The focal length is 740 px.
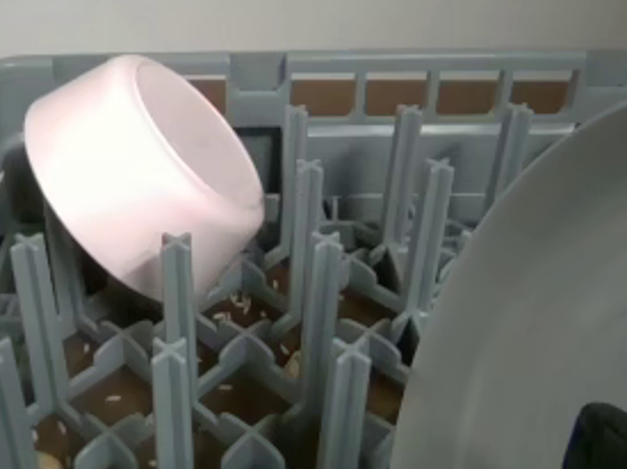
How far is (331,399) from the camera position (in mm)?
236

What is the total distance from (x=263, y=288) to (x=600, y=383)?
19.5 centimetres

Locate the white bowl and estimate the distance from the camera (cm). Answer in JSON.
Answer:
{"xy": [147, 180], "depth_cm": 28.4}

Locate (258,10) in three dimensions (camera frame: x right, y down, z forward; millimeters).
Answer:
(-45, -182, 589)

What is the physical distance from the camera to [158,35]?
1.939 ft

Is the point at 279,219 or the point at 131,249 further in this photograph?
the point at 279,219

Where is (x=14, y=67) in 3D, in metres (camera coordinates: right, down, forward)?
(-0.159, -0.089, 0.370)

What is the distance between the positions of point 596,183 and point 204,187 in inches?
5.98

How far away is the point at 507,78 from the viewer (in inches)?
16.37

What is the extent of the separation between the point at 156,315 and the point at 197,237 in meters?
0.074

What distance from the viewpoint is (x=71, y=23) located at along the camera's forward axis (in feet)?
1.889

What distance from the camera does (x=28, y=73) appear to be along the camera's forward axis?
14.73 inches

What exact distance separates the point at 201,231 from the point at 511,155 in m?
0.215

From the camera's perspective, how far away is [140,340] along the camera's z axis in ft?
1.080

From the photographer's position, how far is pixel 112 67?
1.024ft

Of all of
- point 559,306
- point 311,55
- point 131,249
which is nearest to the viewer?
point 559,306

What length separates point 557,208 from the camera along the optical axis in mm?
195

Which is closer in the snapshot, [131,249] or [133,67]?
[131,249]
